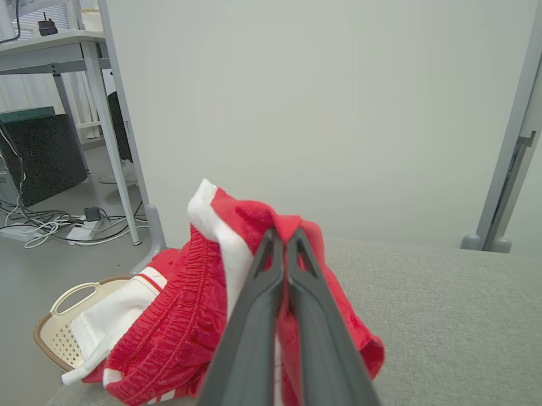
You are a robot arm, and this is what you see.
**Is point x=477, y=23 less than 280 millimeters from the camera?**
No.

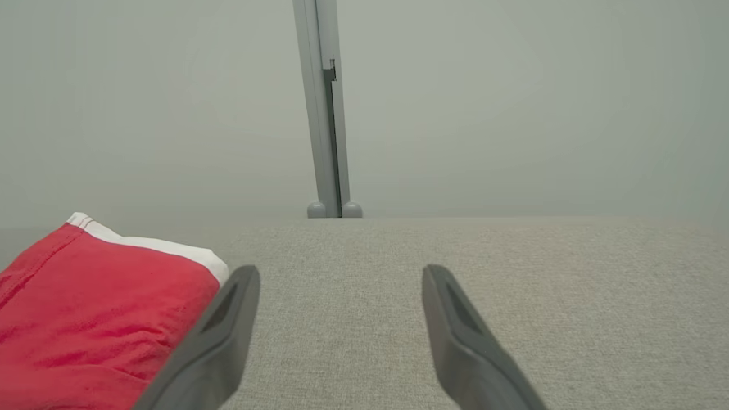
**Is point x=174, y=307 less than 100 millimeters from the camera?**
No.

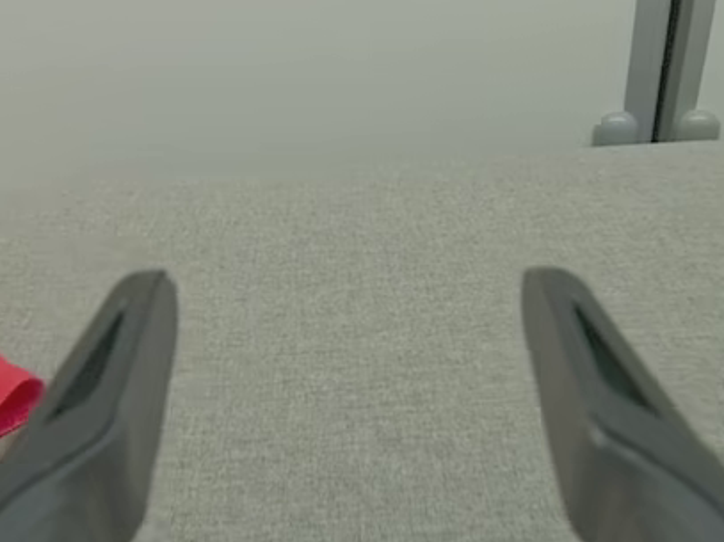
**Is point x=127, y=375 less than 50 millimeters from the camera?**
No.

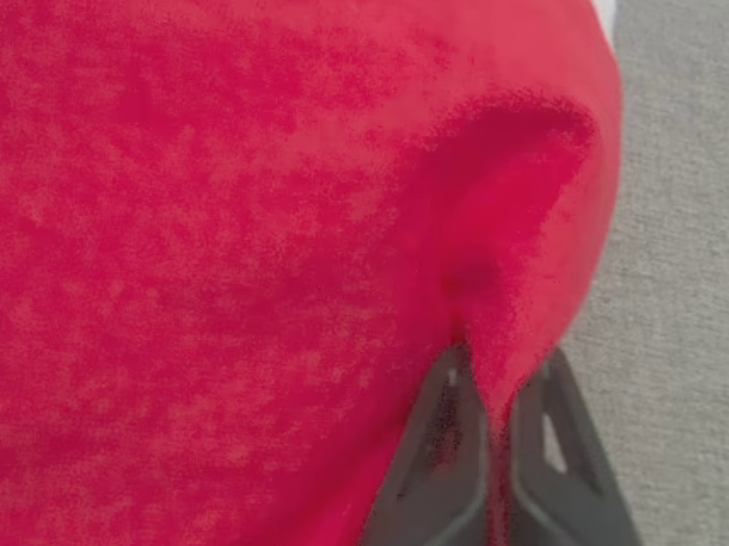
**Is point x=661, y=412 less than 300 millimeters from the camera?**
Yes.

